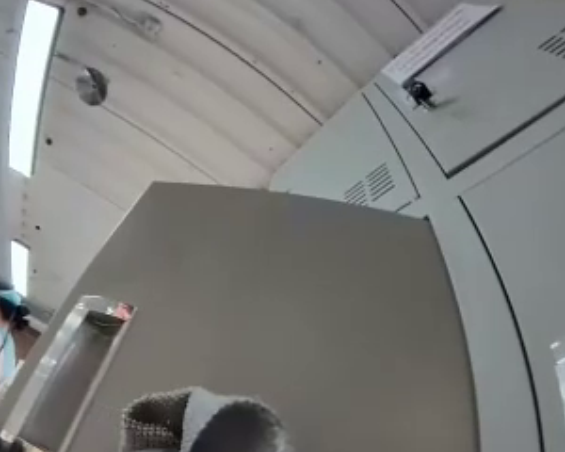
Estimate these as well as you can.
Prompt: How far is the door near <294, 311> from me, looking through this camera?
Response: about 16.0 cm

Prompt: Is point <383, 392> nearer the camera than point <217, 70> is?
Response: yes

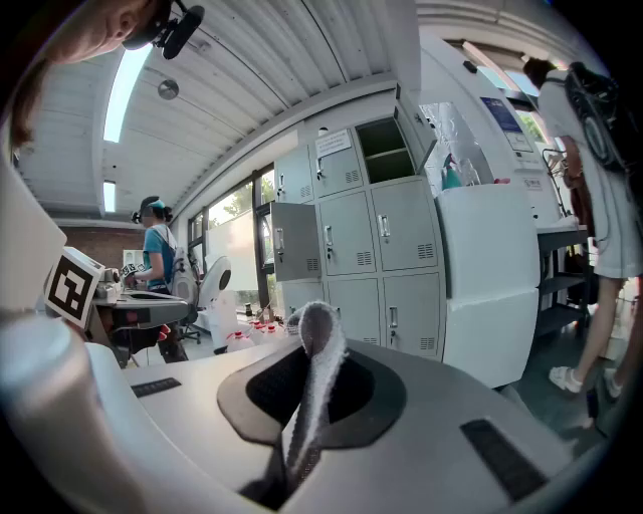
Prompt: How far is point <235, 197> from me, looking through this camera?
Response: about 244.2 cm

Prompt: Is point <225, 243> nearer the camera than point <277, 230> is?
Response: no

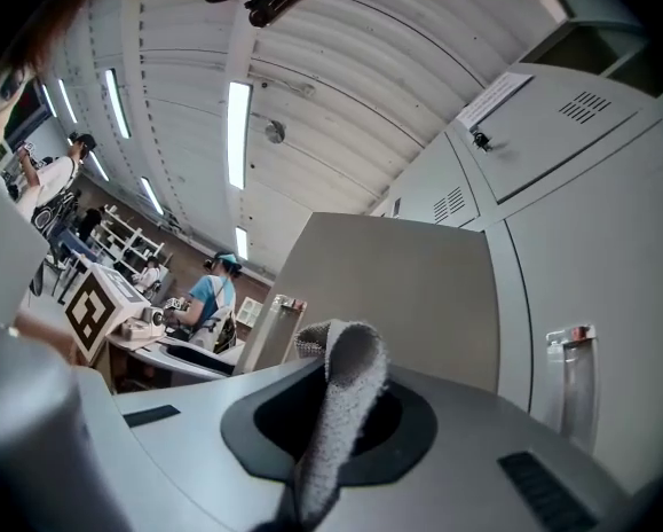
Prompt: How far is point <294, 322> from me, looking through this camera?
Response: about 17.6 cm

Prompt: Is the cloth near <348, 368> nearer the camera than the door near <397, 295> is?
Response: yes

